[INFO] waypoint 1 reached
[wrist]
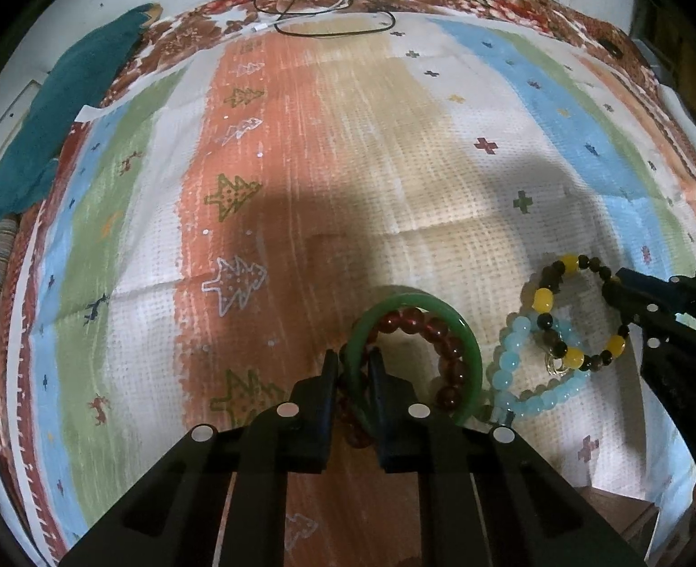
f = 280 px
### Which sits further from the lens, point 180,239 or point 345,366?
point 180,239

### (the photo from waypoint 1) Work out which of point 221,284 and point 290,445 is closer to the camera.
point 290,445

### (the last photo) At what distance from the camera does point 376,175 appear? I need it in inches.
6.7

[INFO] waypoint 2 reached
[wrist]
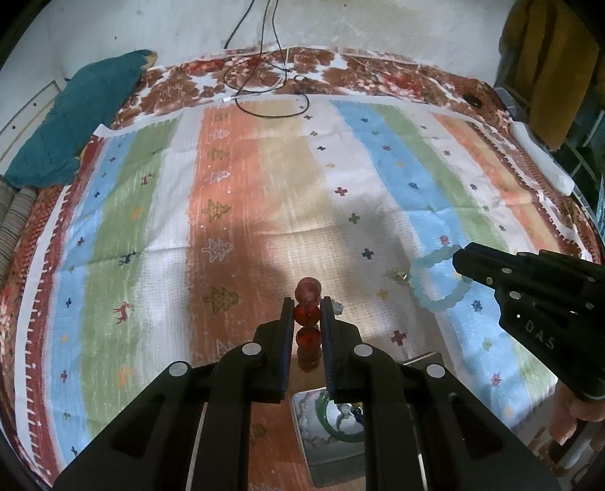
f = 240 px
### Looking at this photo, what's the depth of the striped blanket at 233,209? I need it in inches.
12.7

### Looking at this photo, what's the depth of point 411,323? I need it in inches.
10.0

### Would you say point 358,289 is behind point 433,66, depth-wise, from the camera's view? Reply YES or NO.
NO.

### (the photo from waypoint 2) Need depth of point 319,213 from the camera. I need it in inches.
13.1

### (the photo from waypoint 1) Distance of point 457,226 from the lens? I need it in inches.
6.0

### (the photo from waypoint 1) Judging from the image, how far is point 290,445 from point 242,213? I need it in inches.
5.7

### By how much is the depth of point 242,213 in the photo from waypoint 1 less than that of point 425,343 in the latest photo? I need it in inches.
2.9

